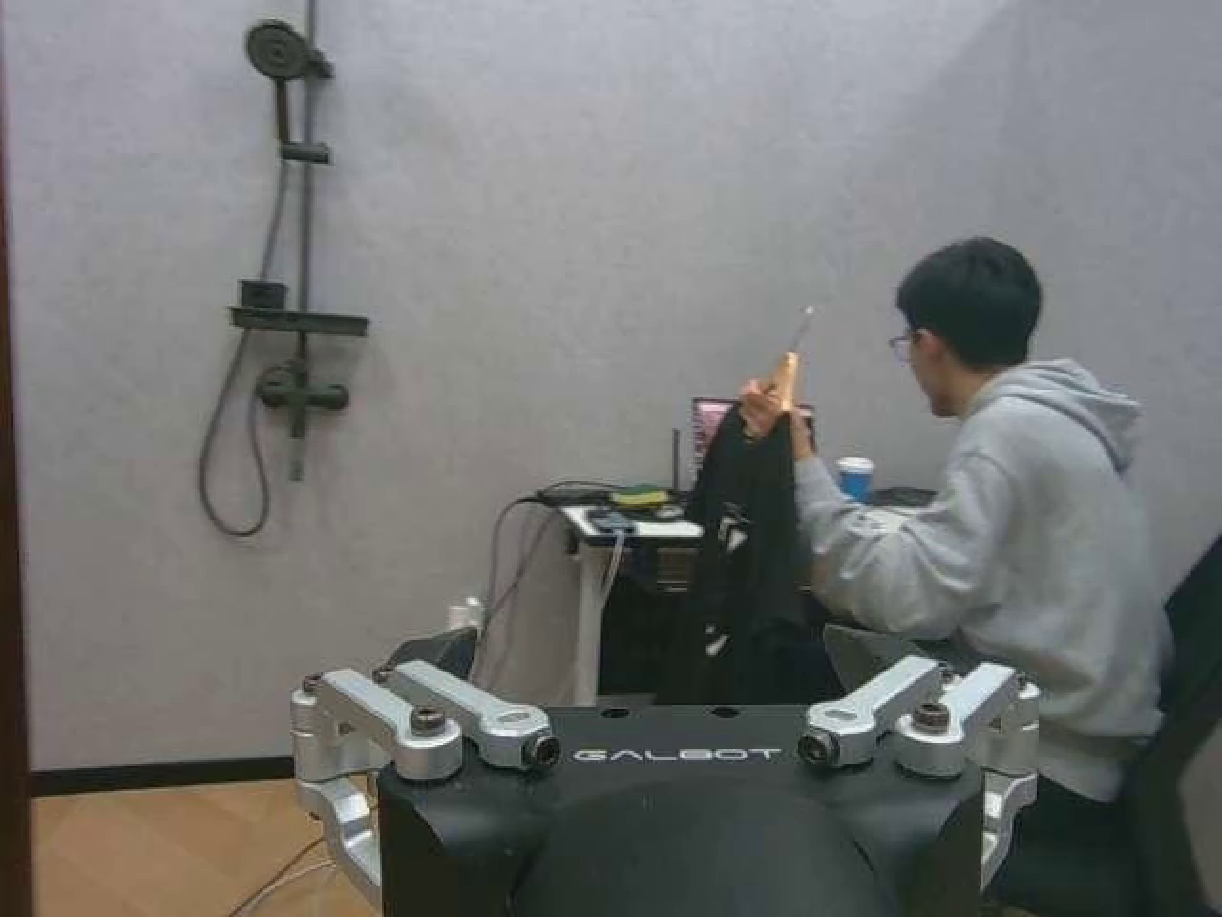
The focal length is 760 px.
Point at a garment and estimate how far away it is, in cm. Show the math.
Location: (1024, 564)
Edges: (843, 613), (1151, 570)
Span in pixels = √((1151 − 843)² + (613 − 570)²) = 311 px
True span ≈ 40.3 cm
Distance from the camera = focal length × true span / span in pixels = 760 × 40.3 / 311 = 98.5 cm
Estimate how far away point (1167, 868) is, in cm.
87.2
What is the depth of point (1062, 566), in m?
0.95
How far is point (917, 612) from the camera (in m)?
0.95
